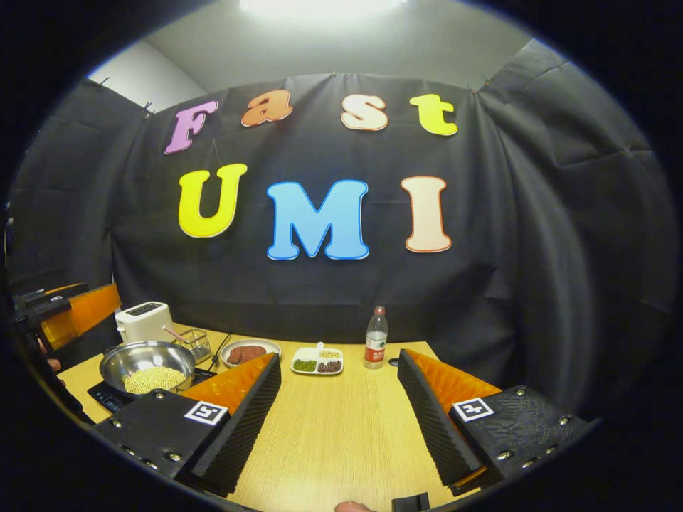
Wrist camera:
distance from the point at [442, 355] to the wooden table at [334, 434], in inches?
23.0 inches
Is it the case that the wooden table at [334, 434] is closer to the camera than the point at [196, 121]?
yes
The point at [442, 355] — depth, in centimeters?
75.2 centimeters
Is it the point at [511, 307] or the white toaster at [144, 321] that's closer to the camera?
the white toaster at [144, 321]
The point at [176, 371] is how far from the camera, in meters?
0.379 meters
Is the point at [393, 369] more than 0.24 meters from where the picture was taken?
yes
